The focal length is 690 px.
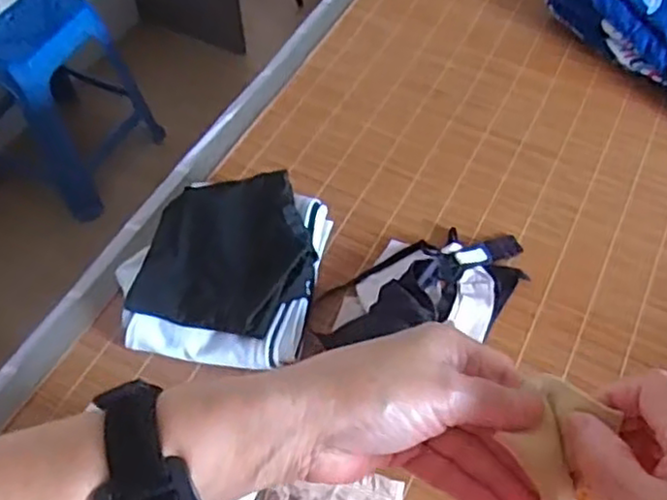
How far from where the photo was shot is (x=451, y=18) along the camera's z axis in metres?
1.313

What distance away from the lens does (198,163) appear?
1073 millimetres

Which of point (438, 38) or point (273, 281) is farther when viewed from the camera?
point (438, 38)

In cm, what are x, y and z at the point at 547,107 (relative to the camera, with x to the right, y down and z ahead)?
(36.9, -24.7, 117.3)

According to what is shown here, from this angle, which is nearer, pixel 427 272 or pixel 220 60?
pixel 427 272

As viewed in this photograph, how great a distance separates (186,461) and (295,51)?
1066mm

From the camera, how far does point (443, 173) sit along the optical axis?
1.067 meters

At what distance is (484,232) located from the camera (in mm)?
1000

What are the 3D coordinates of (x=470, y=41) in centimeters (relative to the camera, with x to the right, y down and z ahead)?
(25.7, -39.1, 127.7)

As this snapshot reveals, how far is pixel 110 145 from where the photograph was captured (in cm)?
184.5

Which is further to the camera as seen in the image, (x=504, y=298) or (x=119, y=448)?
(x=504, y=298)

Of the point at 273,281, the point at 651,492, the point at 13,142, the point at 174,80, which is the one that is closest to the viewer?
the point at 651,492

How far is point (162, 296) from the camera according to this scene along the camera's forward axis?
35.41 inches

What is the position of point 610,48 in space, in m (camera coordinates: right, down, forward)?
(0.498, -0.362, 1.221)

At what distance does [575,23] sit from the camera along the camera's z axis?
1279 mm

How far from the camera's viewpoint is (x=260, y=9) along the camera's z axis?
2.308 m

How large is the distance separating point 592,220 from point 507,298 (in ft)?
0.655

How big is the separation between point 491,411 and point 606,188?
0.854 metres

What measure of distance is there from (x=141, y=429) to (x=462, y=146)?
0.922 metres

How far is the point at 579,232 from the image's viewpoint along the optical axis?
100.1 cm

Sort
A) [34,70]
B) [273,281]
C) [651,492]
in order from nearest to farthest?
1. [651,492]
2. [273,281]
3. [34,70]

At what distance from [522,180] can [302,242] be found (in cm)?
38.9

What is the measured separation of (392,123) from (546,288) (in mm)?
380
